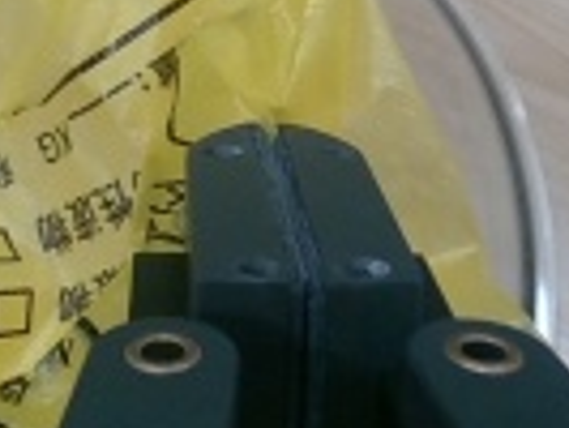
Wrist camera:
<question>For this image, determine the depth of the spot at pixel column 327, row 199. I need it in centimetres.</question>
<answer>9.6</answer>
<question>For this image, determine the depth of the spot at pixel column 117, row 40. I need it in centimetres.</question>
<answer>15.1</answer>
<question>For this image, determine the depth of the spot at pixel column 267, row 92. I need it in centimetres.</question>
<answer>15.1</answer>
